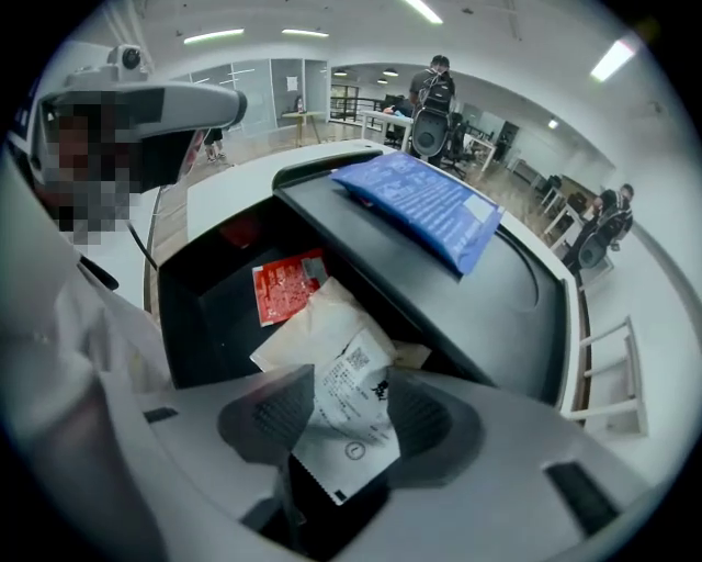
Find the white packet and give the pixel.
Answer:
(349, 384)

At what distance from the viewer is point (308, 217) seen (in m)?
0.102

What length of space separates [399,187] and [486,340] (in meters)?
0.112

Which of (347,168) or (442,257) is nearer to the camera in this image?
(442,257)

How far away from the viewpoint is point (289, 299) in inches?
5.26

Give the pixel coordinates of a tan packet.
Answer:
(303, 328)

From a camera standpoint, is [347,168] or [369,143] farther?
[369,143]

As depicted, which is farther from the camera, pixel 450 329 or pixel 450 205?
pixel 450 205

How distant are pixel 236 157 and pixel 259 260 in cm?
394.2

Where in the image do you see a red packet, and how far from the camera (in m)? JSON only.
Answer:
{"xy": [289, 289], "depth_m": 0.138}

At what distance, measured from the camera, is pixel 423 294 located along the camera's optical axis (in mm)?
76

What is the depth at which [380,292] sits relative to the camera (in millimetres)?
83

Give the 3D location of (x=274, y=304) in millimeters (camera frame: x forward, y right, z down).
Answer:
(130, -66, 16)

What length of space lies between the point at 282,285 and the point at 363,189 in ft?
0.335

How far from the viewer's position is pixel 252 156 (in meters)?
2.317

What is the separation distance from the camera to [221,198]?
0.765 ft

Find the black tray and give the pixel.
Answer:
(528,307)

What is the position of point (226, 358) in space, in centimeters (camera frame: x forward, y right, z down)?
(10.6, -10.1, 5.8)

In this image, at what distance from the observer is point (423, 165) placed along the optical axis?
0.442ft

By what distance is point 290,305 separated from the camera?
13.1 centimetres

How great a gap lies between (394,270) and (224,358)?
0.466ft
